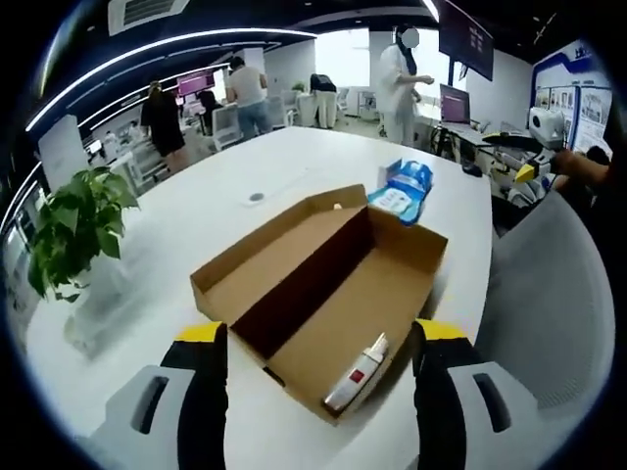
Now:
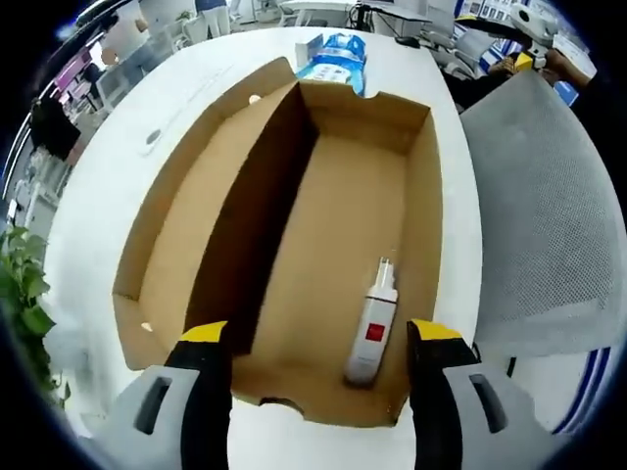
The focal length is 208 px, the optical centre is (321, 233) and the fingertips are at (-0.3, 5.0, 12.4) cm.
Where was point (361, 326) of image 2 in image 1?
[349, 369]
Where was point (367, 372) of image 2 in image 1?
[341, 401]
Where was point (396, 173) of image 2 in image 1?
[414, 285]
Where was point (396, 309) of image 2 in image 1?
[377, 368]
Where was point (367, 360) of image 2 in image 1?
[344, 393]
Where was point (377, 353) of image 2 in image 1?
[353, 390]
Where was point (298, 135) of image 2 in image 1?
[359, 242]
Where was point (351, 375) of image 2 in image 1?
[328, 399]
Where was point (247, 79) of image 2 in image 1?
[336, 191]
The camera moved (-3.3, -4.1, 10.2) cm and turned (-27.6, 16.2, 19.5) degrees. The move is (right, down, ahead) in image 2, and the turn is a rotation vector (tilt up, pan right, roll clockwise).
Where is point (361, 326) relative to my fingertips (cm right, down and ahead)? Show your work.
In image 1: (349, 369)
Lens distortion: too large to triangulate
Estimated depth ~ 16.5 cm
Right of the camera ~ 3.4 cm
Down from the camera ~ 8.1 cm
Offset = (right, down, depth) - fingertips = (3.4, 8.1, 16.5) - (-0.3, 5.0, 12.4) = (3.7, 3.1, 4.1) cm
Between the fingers? no
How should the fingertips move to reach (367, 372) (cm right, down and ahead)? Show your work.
In image 1: (341, 401)
Lens distortion: too large to triangulate
Estimated depth ~ 14.9 cm
Right of the camera ~ 4.1 cm
Down from the camera ~ 12.2 cm
Offset = (right, down, depth) - fingertips = (4.1, 12.2, 14.9) - (-0.3, 5.0, 12.4) = (4.4, 7.2, 2.5) cm
Between the fingers? no
